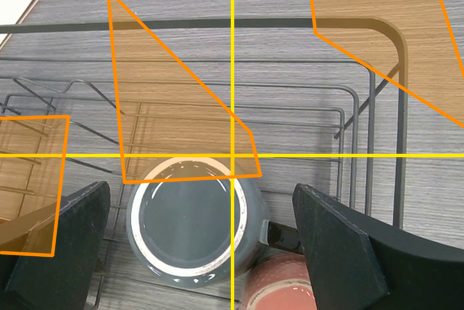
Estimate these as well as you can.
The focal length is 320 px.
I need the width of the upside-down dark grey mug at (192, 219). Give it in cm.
8.5cm
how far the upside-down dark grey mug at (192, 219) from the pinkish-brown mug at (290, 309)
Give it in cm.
6.9cm
